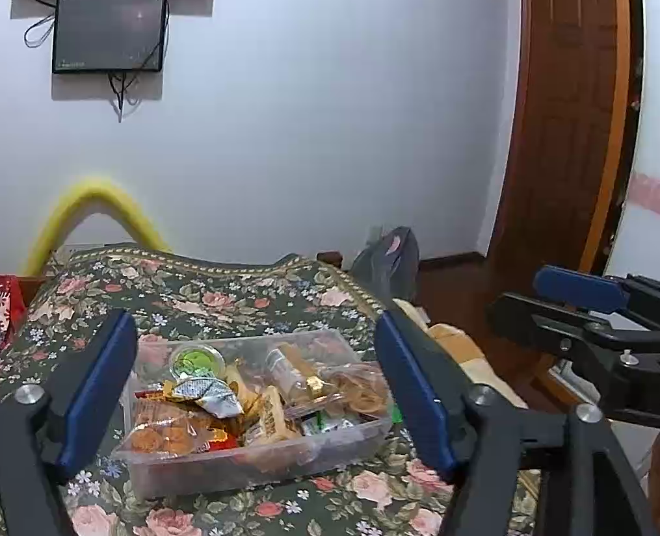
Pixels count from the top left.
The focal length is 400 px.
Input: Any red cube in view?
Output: Nope.
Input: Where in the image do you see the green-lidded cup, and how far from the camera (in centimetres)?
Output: [197, 361], 39.4 centimetres
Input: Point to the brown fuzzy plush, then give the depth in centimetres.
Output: I don't see any brown fuzzy plush in this image.
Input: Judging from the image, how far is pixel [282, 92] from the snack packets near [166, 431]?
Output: 143.8 centimetres.
